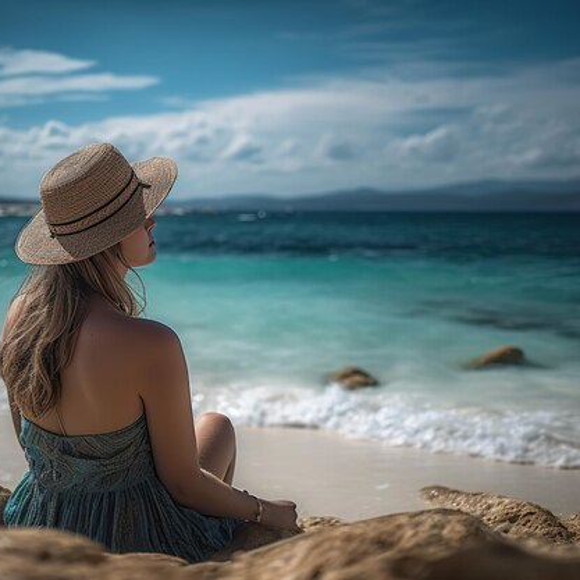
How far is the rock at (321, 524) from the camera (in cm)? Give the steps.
Opposite edges: (300, 528), (343, 520)
True size ≈ 19.9 cm
Apparent size = √((343 − 300)² + (528 − 520)²) = 44 px
Focal length ≈ 810 px
Depth = focal length × true size / apparent size = 810 × 19.9 / 44 = 366.3 cm
